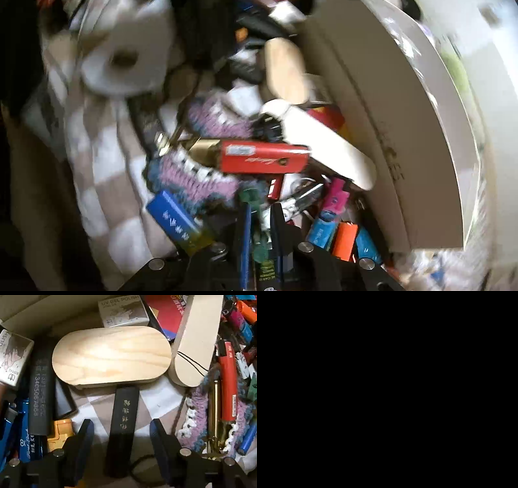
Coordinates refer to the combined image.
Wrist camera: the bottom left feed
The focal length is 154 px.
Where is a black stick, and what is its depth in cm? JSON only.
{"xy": [122, 425], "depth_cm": 11.1}
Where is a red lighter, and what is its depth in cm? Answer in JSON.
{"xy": [228, 383], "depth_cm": 9.9}
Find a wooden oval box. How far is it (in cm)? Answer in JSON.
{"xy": [112, 355], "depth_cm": 10.6}
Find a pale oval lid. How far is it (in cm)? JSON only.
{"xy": [197, 328], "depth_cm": 10.7}
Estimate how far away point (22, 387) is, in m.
0.102
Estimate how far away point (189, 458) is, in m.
0.071
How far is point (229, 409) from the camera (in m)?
0.098
